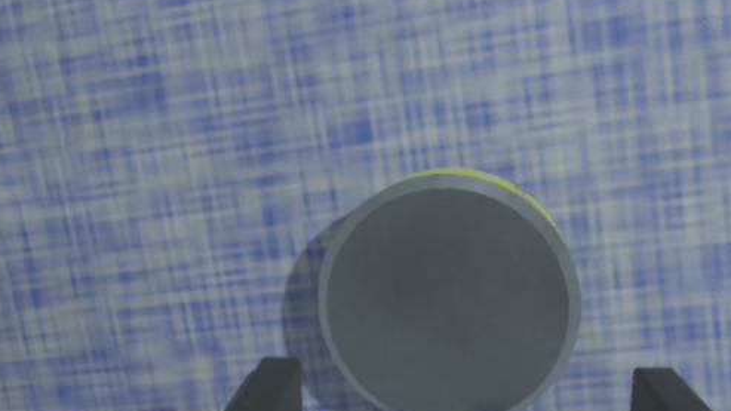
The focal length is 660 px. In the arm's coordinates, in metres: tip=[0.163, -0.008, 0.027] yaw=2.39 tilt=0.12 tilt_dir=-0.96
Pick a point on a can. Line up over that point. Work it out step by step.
Can: pixel (450, 300)
Going straight down, the gripper lands at: (475, 328)
Offset right in the image ≈ -0.008 m
Offset up in the image ≈ 0.009 m
Image right, in the arm's axes = (cos(yaw), sin(yaw)) = (cos(2.39), sin(2.39)) = (-0.731, 0.683)
Image up, in the arm's axes = (-sin(yaw), cos(yaw)) = (-0.683, -0.731)
Move = offset right * image right + offset up * image up = -0.008 * (-0.731, 0.683) + 0.009 * (-0.683, -0.731) = (0.000, -0.012) m
New position = tip + move = (0.163, -0.008) + (0.000, -0.012) = (0.163, -0.020) m
Distance to move = sqrt(0.000^2 + (-0.012)^2) = 0.012 m
Lined up before moving (within 0.02 m)? 0.012 < 0.02, so yes
